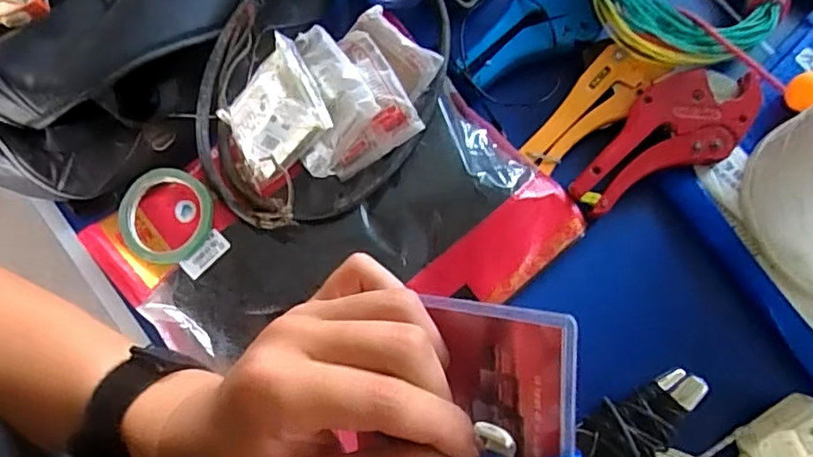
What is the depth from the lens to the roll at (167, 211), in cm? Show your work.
Opposite edges: (165, 168), (165, 266)
Physical size parallel to the image plane ≈ 9.8 cm
Apparent size = 266 - 168 = 98 px
Focal length ≈ 590 px
Depth = focal length * physical size / apparent size = 590 * 9.8 / 98 = 59.0 cm
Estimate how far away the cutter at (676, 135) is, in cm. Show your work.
Opposite edges: (568, 187), (762, 98)
Physical size parallel to the image plane ≈ 22.0 cm
Apparent size = sqrt((762 - 568)^2 + (187 - 98)^2) = 213 px
Depth = focal length * physical size / apparent size = 590 * 22.0 / 213 = 60.9 cm
